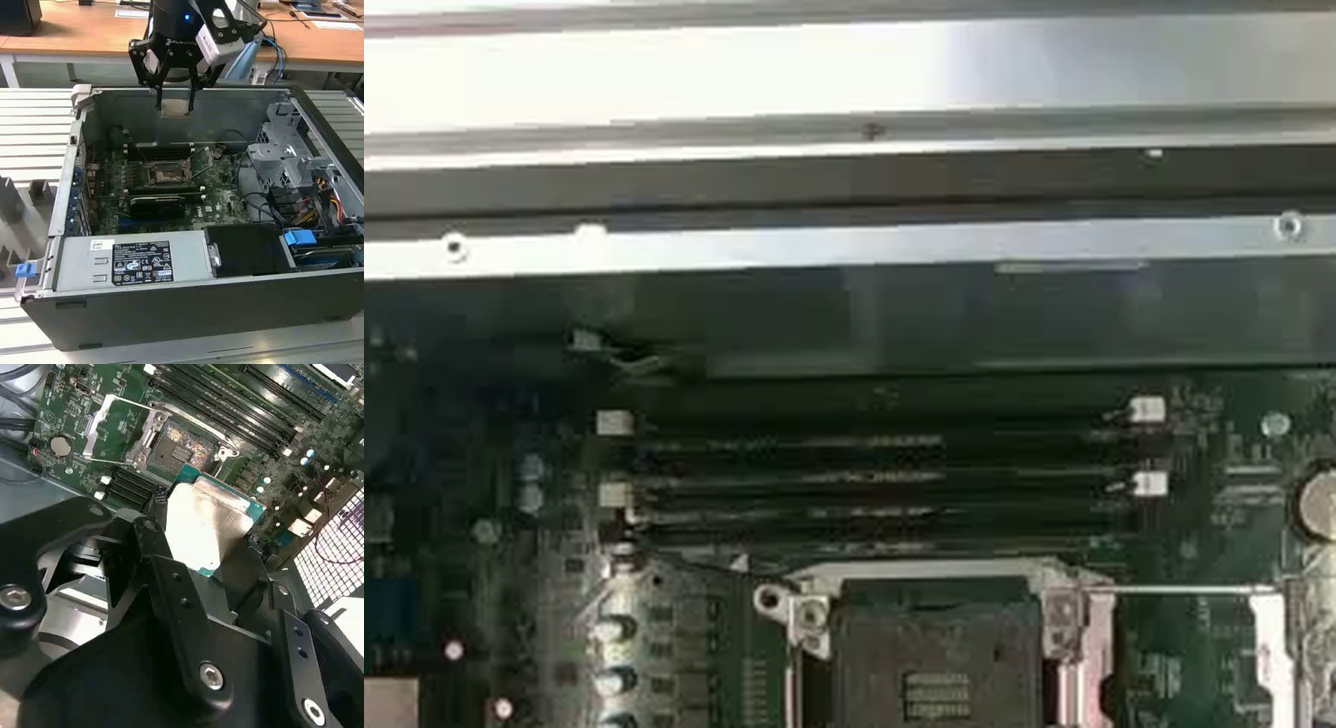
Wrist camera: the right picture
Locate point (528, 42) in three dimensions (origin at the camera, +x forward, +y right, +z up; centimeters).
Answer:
(39.8, -10.3, 10.2)

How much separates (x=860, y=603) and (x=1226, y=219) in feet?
0.568

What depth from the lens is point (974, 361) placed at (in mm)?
333

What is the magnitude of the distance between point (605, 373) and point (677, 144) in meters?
0.089

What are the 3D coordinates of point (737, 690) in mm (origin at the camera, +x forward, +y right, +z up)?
(331, -32, -93)

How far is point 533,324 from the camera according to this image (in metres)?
0.291

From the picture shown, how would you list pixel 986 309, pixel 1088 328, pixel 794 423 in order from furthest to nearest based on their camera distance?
pixel 794 423
pixel 1088 328
pixel 986 309

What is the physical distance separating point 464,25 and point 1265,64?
0.838 feet

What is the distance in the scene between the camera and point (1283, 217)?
19.7 cm

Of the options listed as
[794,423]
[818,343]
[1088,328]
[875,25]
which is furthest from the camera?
[875,25]

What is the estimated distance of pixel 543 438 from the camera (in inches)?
13.71

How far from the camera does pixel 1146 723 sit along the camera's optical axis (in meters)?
0.324

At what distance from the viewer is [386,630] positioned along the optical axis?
333 mm

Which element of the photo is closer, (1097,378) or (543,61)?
(1097,378)

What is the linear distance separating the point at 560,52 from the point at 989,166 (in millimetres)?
237

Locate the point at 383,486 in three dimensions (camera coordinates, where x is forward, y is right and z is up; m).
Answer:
(0.329, -0.128, -0.034)

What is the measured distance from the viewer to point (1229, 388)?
34.0 centimetres

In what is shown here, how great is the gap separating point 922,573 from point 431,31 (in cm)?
23.7

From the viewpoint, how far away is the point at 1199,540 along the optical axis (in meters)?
0.333

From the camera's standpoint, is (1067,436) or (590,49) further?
(590,49)

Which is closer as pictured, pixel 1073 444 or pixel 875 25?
pixel 1073 444

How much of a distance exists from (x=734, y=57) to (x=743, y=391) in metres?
0.114

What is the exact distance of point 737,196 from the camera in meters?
0.201
